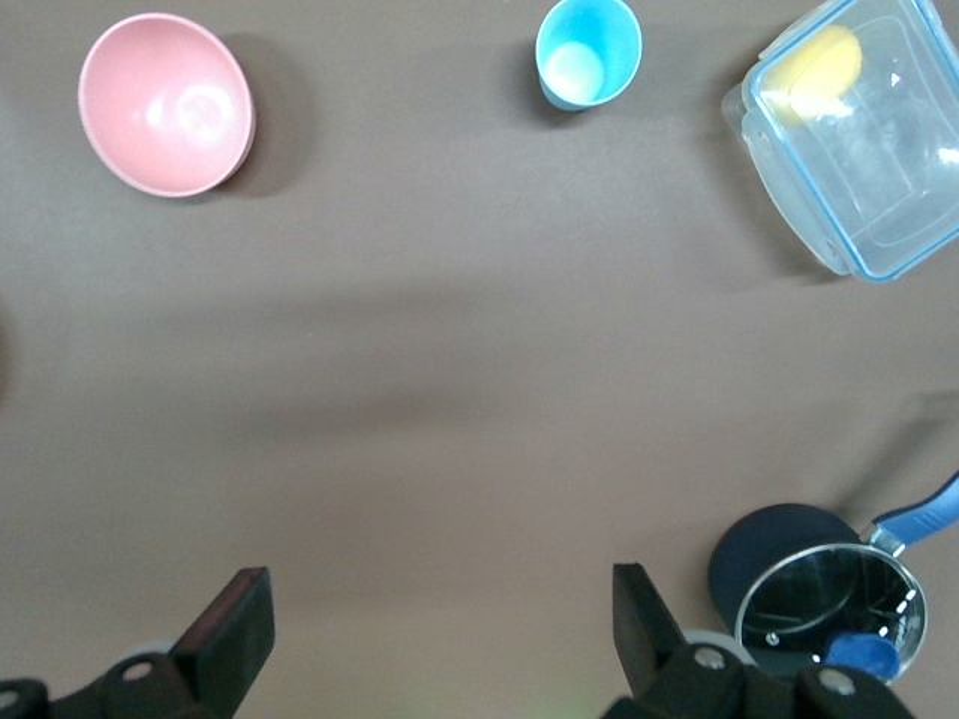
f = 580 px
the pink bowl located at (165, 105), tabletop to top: 0.04 m.
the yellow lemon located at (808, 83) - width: 0.06 m.
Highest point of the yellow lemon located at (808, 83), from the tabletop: 0.06 m.
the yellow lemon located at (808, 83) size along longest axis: 0.09 m.
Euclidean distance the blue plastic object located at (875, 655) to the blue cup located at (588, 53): 0.56 m.
